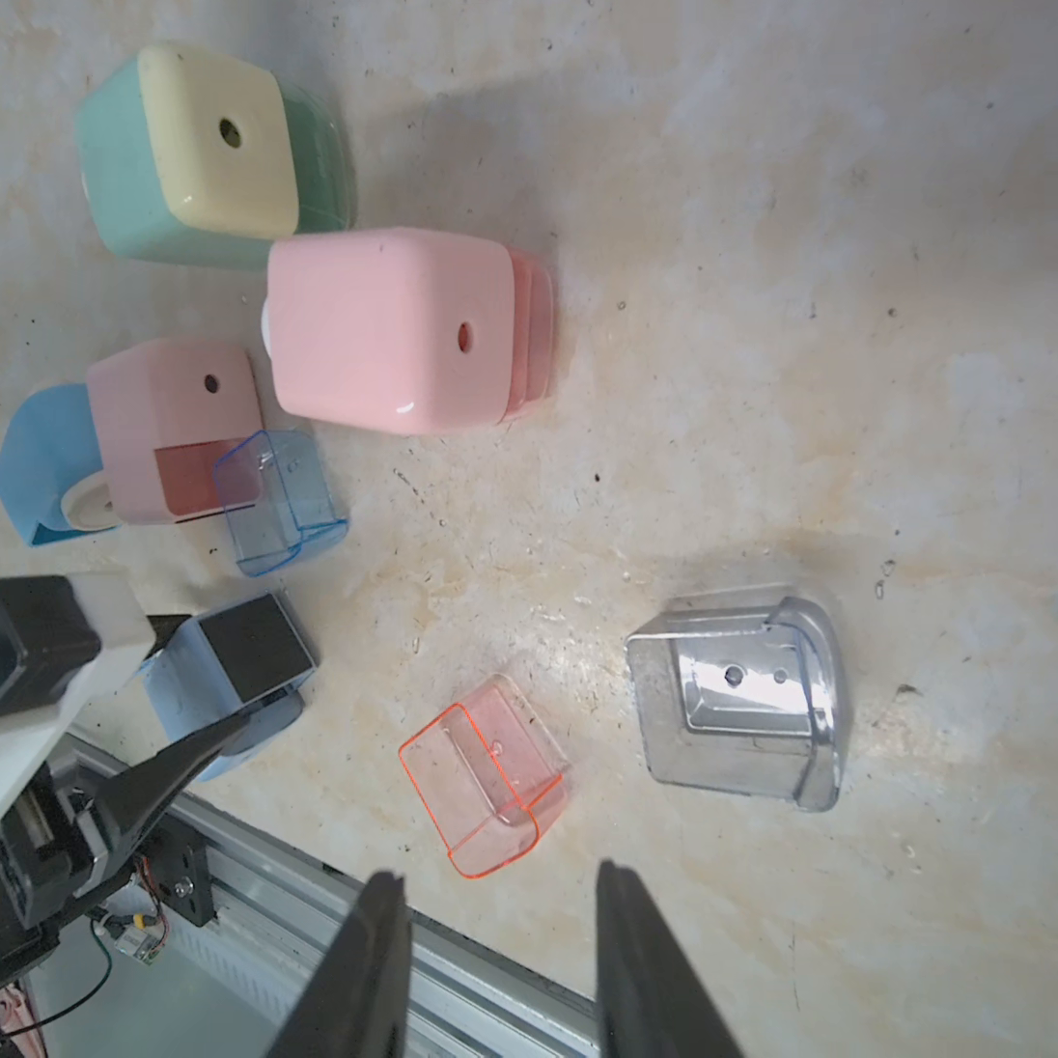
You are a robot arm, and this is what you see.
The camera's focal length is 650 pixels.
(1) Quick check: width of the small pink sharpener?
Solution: Best guess: 7.7 cm.
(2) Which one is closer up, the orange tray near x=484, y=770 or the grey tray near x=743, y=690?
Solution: The grey tray sits closer.
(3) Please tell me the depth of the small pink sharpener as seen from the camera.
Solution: Estimated at 29.1 cm.
